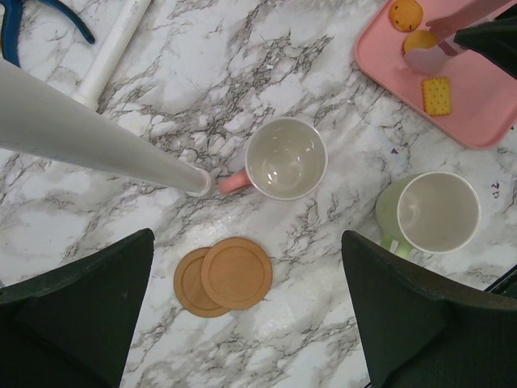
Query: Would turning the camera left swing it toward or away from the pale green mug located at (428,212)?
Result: away from
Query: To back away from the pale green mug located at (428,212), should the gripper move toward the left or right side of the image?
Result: left
